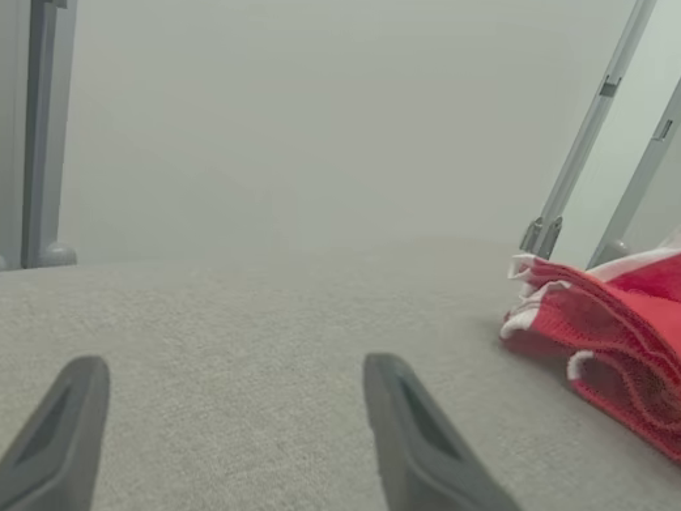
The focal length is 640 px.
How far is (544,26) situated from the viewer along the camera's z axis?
1029mm

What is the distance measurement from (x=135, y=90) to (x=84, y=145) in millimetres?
72

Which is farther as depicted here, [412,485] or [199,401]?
[199,401]

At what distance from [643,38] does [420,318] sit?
1.044m

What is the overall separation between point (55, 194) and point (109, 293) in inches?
12.33

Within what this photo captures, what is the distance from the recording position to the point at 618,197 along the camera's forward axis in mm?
1268

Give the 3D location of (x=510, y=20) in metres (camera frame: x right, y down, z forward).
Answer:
(0.234, -0.328, 0.968)

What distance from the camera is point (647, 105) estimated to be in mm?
1238

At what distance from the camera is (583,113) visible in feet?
4.029

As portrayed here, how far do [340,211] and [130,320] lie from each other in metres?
0.599

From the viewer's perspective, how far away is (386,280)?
464mm

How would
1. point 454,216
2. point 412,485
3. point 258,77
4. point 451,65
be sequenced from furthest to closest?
point 454,216 → point 451,65 → point 258,77 → point 412,485

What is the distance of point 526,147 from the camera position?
115.2 cm

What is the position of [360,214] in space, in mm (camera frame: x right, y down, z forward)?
(25, -55, 930)

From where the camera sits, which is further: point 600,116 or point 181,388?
point 600,116

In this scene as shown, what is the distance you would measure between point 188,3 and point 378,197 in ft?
1.357

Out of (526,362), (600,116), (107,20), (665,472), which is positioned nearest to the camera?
(665,472)

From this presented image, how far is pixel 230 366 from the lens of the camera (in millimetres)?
299

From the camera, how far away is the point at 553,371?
1.283 feet

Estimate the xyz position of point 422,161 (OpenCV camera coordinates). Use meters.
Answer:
(0.115, -0.133, 0.973)

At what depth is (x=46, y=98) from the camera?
1.835 feet

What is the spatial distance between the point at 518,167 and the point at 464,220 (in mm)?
140

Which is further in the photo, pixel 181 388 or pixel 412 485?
pixel 181 388
